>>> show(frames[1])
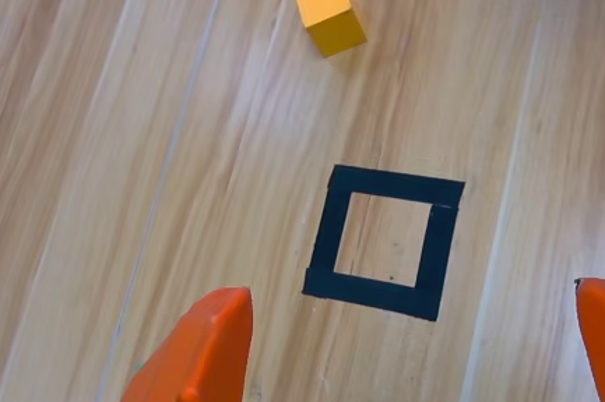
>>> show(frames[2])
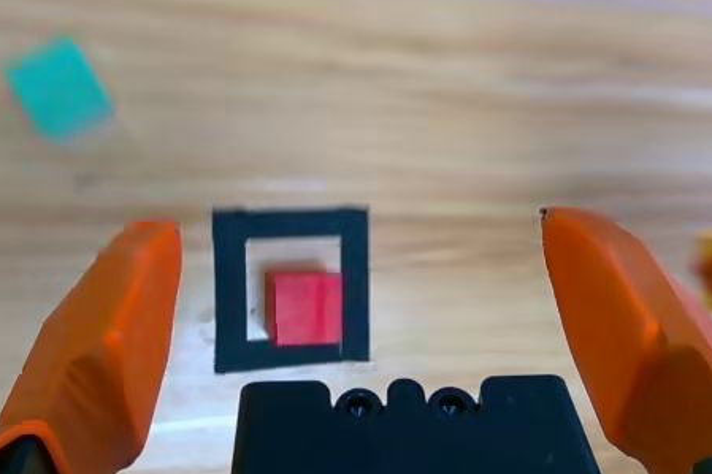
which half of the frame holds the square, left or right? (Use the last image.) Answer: left
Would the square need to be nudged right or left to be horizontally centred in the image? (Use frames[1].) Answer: left
